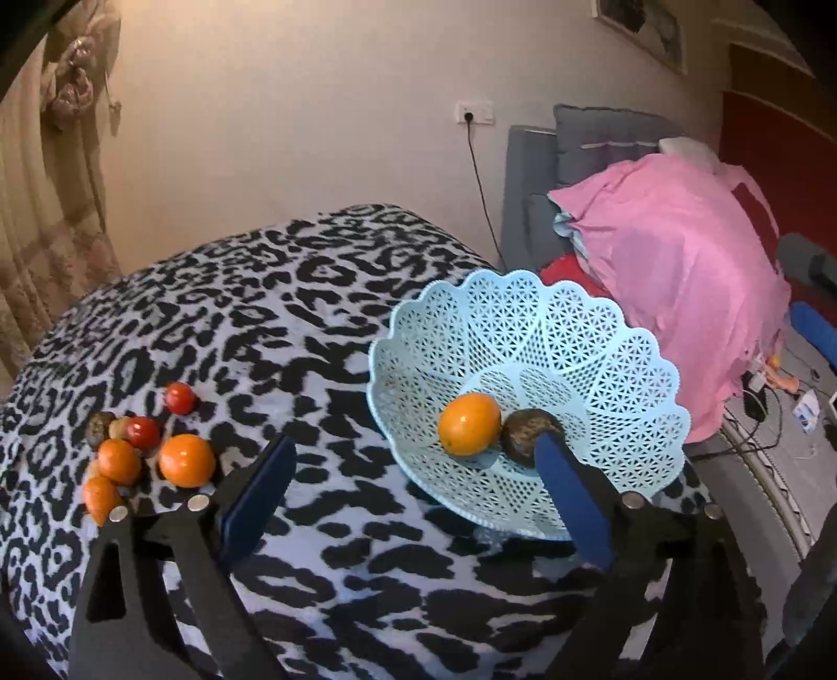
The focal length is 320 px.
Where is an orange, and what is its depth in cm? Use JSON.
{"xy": [469, 423], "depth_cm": 17.9}
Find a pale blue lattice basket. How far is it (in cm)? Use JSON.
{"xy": [559, 350], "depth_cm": 25.5}
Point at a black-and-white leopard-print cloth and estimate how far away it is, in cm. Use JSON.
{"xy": [364, 579], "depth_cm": 13.9}
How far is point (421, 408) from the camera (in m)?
0.212
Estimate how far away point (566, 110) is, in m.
0.907
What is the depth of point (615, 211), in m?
0.930
